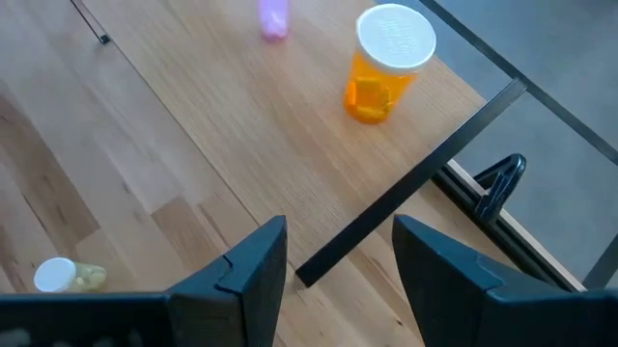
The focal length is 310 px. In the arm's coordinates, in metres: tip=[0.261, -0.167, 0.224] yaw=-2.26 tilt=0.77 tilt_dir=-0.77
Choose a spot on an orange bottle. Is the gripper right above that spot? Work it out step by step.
Orange bottle: pixel (383, 63)
Where the gripper would land: (328, 252)
Offset right in the image ≈ 0.027 m
Offset up in the image ≈ 0.093 m
Image right, in the arm's axes = (cos(yaw), sin(yaw)) = (cos(-2.26), sin(-2.26)) = (-0.636, -0.772)
Image up, in the arm's axes = (-sin(yaw), cos(yaw)) = (0.772, -0.636)
Move = offset right × image right + offset up × image up = 0.027 × (-0.636, -0.772) + 0.093 × (0.772, -0.636) = (0.055, -0.080) m
Target = tip + move = (0.261, -0.167) + (0.055, -0.080) = (0.316, -0.247) m
Length of the move = √(0.055² + (-0.080)²) = 0.097 m
Lined up (within 0.02 m)? 0.097 ≥ 0.02, so no
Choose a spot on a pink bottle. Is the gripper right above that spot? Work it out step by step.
Pink bottle: pixel (273, 15)
Where the gripper would land: (328, 252)
Offset right in the image ≈ -0.037 m
Offset up in the image ≈ 0.168 m
Image right, in the arm's axes = (cos(yaw), sin(yaw)) = (cos(-2.26), sin(-2.26)) = (-0.636, -0.772)
Image up, in the arm's axes = (-sin(yaw), cos(yaw)) = (0.772, -0.636)
Move = offset right × image right + offset up × image up = -0.037 × (-0.636, -0.772) + 0.168 × (0.772, -0.636) = (0.153, -0.078) m
Target = tip + move = (0.261, -0.167) + (0.153, -0.078) = (0.414, -0.245) m
Length of the move = √(0.153² + (-0.078)²) = 0.172 m
Lined up (within 0.02 m)? 0.172 ≥ 0.02, so no
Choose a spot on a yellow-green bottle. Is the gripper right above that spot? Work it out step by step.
Yellow-green bottle: pixel (67, 276)
Where the gripper would land: (328, 252)
Offset right in the image ≈ -0.201 m
Offset up in the image ≈ -0.003 m
Image right, in the arm's axes = (cos(yaw), sin(yaw)) = (cos(-2.26), sin(-2.26)) = (-0.636, -0.772)
Image up, in the arm's axes = (-sin(yaw), cos(yaw)) = (0.772, -0.636)
Move = offset right × image right + offset up × image up = -0.201 × (-0.636, -0.772) + (-0.003) × (0.772, -0.636) = (0.126, 0.157) m
Target = tip + move = (0.261, -0.167) + (0.126, 0.157) = (0.387, -0.010) m
Length of the move = √(0.126² + 0.157²) = 0.201 m
Lined up (within 0.02 m)? 0.201 ≥ 0.02, so no
